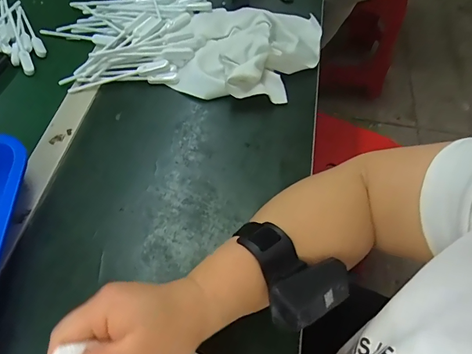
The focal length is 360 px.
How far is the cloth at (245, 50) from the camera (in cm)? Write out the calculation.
Edges: (182, 32), (319, 45)
Actual size ≈ 19.8 cm
Size in the image = √((319 − 182)² + (45 − 32)²) = 138 px
Depth = focal length × actual size ÷ size in the image = 360 × 19.8 ÷ 138 = 51.7 cm
